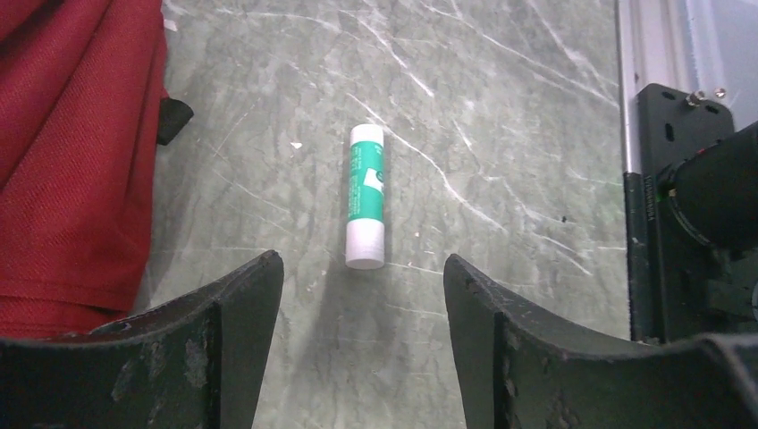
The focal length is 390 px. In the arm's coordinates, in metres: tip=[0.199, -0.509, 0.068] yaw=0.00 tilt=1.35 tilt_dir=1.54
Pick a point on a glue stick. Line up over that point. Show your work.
Glue stick: at (364, 243)
Spot straight below the gripper: (350, 298)
Error right in the picture: about 0.004 m
Error up in the picture: about 0.023 m
Picture right, in the arm's axes = (cos(yaw), sin(yaw)) = (cos(0.00), sin(0.00)) = (1.000, 0.000)
Picture up, in the arm's axes = (-sin(yaw), cos(yaw)) = (0.000, 1.000)
Move = error right * picture right + error up * picture up = 0.004 * (1.000, 0.000) + 0.023 * (0.000, 1.000) = (0.004, 0.023) m
Target = tip + move = (0.199, -0.509) + (0.004, 0.023) = (0.203, -0.486) m
Length of the move = sqrt(0.004^2 + 0.023^2) = 0.023 m
Already lined up (within 0.02 m)? 0.023 >= 0.02, so no
